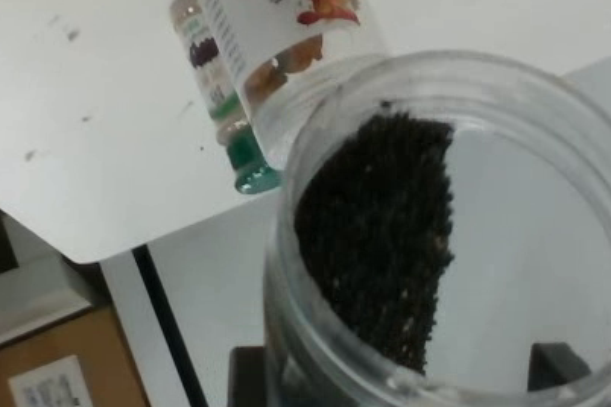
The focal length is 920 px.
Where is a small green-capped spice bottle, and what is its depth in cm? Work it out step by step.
Location: (234, 132)
Edges: (173, 1), (261, 191)
Span in the image = √((261 - 173)² + (191 - 1)²) = 209 px
True span ≈ 10.5 cm
Depth = focal length · true span / span in the image = 920 · 10.5 / 209 = 46.2 cm
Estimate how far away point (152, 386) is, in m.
1.15
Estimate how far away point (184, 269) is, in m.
1.17
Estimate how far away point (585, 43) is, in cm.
78.0
